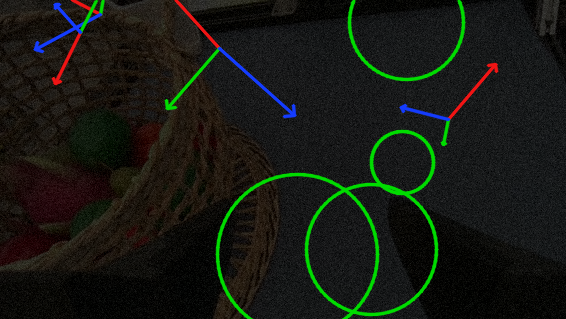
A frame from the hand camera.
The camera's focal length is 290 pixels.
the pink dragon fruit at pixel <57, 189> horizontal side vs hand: left
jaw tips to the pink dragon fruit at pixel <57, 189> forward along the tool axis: 175 millimetres
